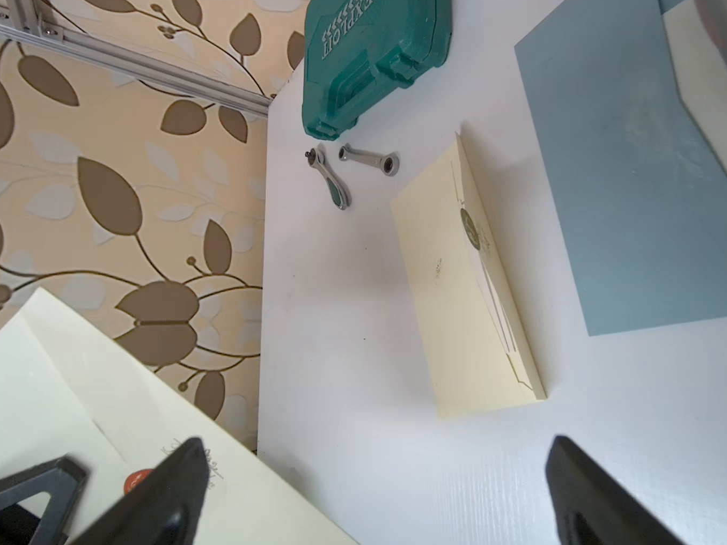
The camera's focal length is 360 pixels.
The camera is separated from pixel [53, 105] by 25.8in.
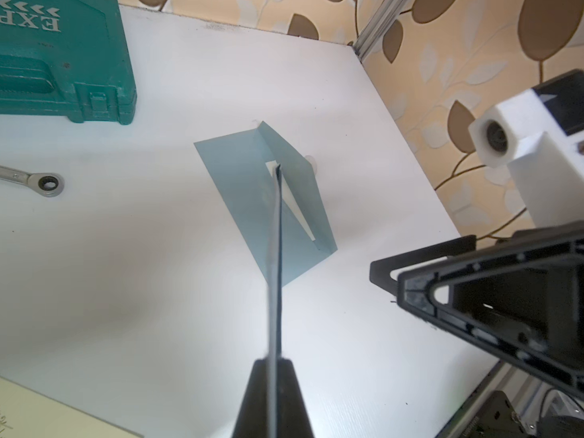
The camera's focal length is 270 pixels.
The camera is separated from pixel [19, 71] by 10.0in.
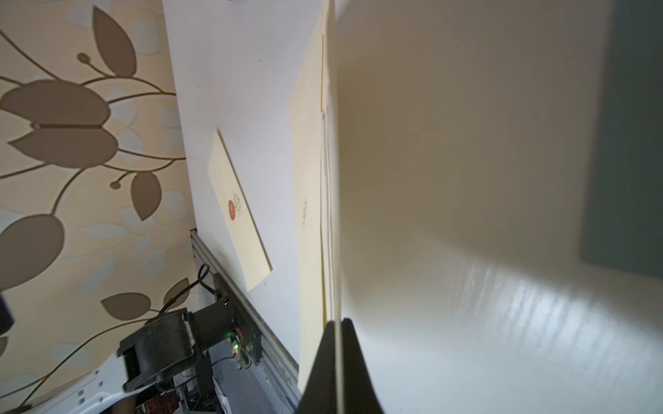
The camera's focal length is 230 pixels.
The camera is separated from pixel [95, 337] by 22.2in.
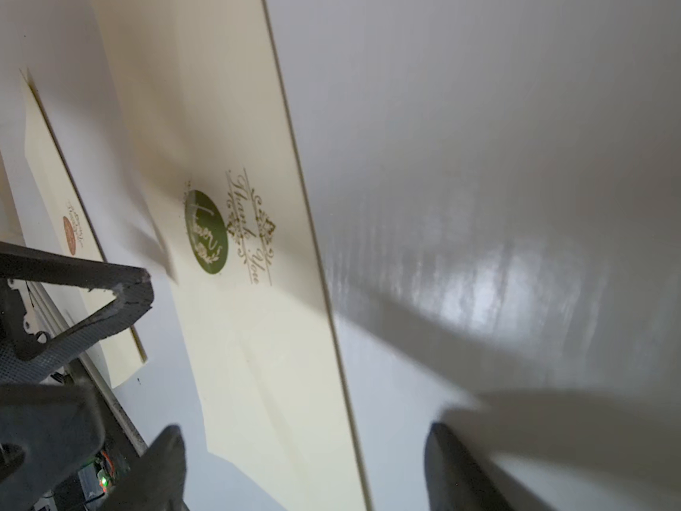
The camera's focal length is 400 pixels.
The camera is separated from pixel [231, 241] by 5.5in.
